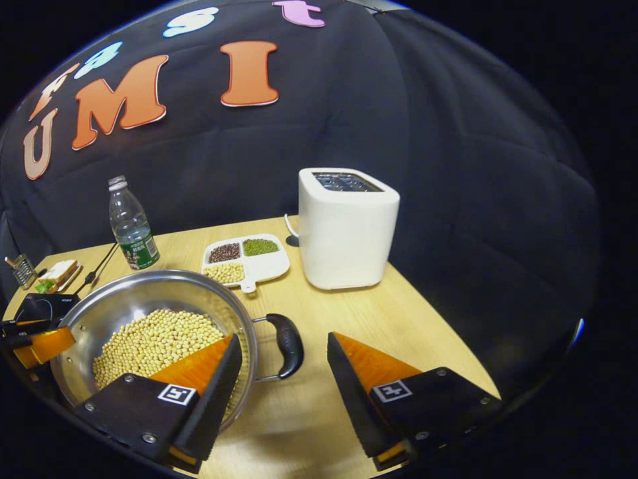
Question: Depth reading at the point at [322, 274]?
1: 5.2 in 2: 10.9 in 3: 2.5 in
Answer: 2

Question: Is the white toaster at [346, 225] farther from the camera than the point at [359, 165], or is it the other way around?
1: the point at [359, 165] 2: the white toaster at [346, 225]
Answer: 1

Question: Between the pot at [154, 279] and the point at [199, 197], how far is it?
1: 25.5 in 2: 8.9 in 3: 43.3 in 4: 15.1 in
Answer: 4

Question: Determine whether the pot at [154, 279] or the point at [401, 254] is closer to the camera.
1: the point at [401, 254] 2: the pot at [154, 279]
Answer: 2

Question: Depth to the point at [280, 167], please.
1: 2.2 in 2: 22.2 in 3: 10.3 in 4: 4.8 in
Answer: 2

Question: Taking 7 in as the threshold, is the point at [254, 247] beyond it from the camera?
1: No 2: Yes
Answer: 2

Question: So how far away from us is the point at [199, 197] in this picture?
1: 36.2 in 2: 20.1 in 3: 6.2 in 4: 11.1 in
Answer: 2

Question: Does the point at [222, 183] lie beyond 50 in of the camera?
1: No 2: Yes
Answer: 1

